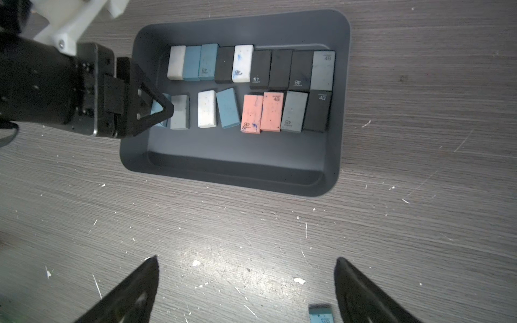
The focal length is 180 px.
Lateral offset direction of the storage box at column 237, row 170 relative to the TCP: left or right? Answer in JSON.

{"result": "left"}

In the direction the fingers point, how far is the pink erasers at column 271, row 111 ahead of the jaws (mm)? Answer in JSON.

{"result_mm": 166}

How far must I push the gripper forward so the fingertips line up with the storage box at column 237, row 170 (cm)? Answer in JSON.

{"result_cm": 15.1}

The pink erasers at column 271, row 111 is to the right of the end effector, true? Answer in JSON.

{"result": true}

